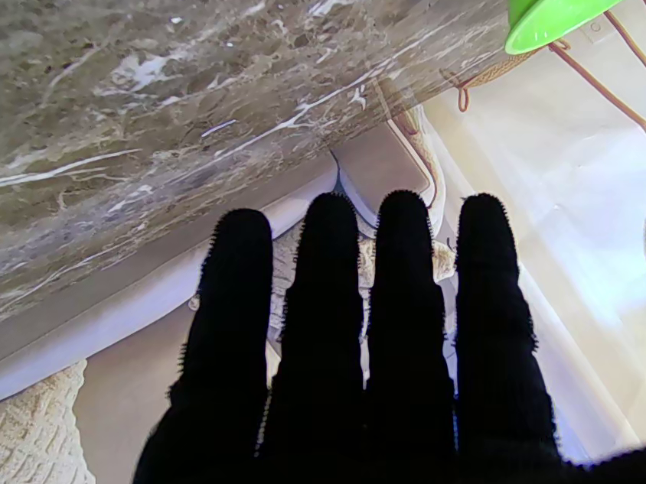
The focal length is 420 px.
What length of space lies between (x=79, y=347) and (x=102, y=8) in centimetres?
43.8

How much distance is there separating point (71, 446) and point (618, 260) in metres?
0.677

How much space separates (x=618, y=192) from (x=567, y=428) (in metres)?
0.321

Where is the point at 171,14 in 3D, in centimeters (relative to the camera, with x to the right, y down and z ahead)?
(-5.9, -9.1, 17.6)

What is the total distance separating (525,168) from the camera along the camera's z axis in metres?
0.534

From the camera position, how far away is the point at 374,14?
24.5 cm

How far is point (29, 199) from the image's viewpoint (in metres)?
0.279

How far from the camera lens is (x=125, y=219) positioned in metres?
0.400

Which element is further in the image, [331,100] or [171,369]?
[171,369]

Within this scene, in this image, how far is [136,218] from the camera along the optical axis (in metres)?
0.409

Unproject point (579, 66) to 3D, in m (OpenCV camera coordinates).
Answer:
(0.378, -0.261, 0.561)

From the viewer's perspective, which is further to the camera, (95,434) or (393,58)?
(95,434)

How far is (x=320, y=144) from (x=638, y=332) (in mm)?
467

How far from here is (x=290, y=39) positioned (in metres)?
0.233

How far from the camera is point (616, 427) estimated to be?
1.482 feet

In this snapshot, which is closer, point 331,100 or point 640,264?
point 331,100

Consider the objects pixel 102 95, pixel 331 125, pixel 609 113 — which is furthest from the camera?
pixel 609 113

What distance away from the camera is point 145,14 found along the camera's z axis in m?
0.169

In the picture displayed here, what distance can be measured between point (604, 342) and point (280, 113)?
47.4cm

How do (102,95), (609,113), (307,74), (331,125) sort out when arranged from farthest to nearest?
1. (609,113)
2. (331,125)
3. (307,74)
4. (102,95)

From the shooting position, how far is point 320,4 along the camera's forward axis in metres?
0.215

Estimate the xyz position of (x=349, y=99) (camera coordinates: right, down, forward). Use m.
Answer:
(0.025, -0.128, 0.373)

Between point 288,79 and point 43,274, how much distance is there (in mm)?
315
